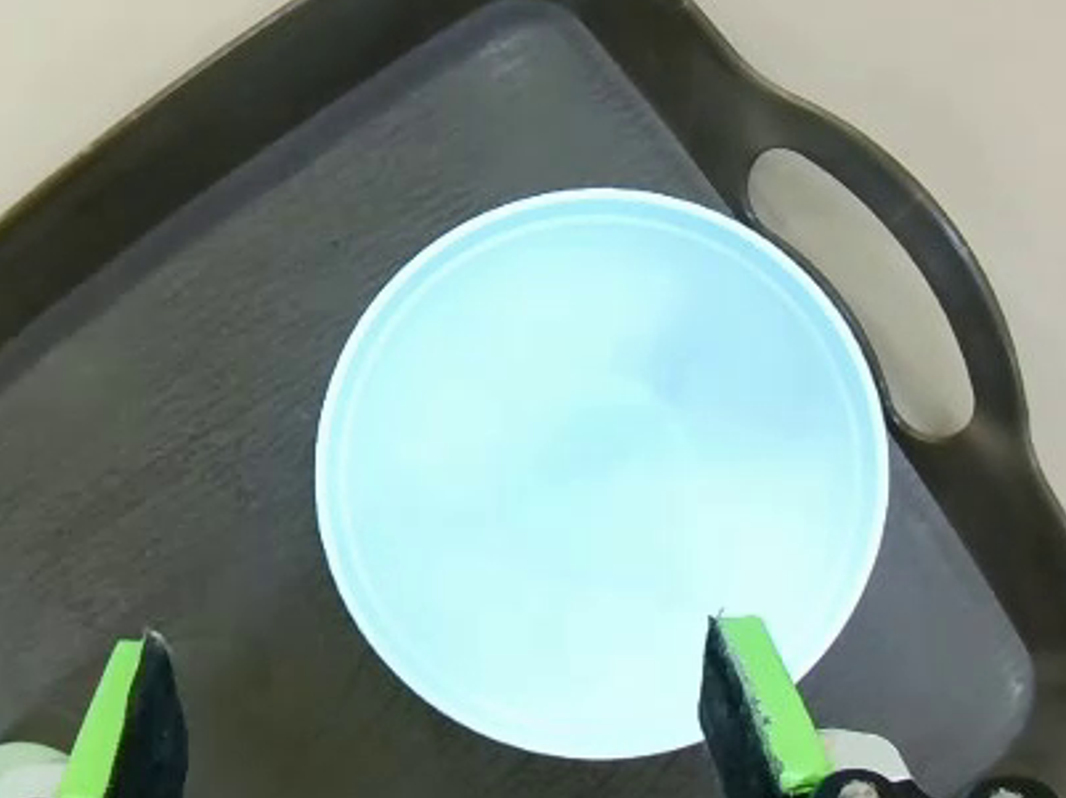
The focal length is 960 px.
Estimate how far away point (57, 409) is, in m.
0.249
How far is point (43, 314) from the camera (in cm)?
25.3
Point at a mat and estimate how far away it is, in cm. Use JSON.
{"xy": [80, 491], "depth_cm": 24.5}
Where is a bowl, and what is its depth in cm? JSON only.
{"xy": [605, 467], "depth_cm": 19.1}
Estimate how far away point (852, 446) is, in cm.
18.2
